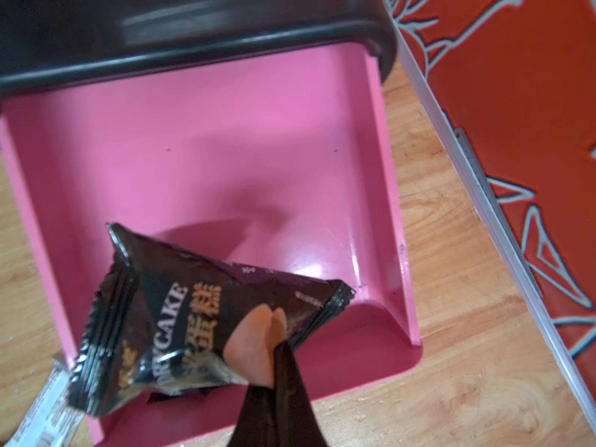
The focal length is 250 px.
sensor-to-pulled-out pink drawer at (394,232) distance: 13.4 centimetres.
the spot at pixel (355,404) observed depth: 24.2 centimetres.
the spot at pixel (351,342) range from camera: 15.2 centimetres.
Euclidean distance the pulled-out pink drawer at (394,232) to the spot at pixel (284,243): 6.1 centimetres.
depth of the spot at pixel (284,243): 15.4 centimetres.
camera-to-spot at pixel (420,71) distance: 40.0 centimetres.
depth margin the spot at pixel (81,291) over the spot at pixel (268,347): 3.9 centimetres.
